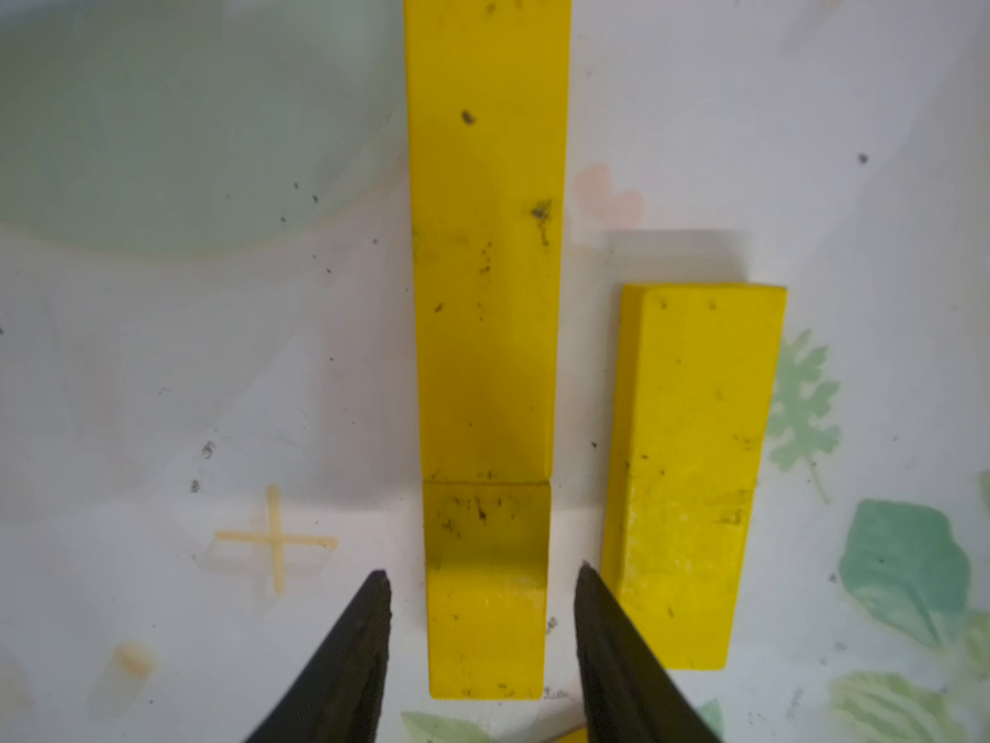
What's the planar correction from the current tool axis to the outer yellow bar located at (484,50) (centimeters)? -> left 0.0; up 10.1
Going 1.5 centimetres along the direction the fingers point: short of the outer yellow bar located at (484,50) still? -> yes
How far left/right, up/down and in/out from the fingertips is the yellow block located at (699,336) (centimeters)? -> right 4.4; up 5.3; forward 1.6
